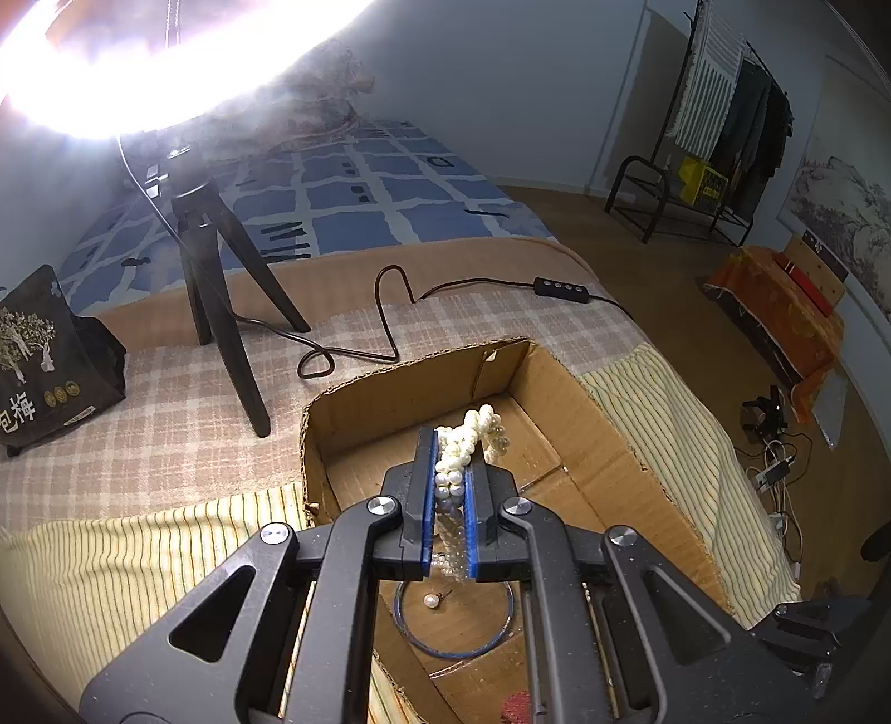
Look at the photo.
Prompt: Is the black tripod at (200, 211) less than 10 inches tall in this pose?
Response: Yes

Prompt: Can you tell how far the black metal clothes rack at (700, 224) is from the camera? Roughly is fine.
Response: 81 inches

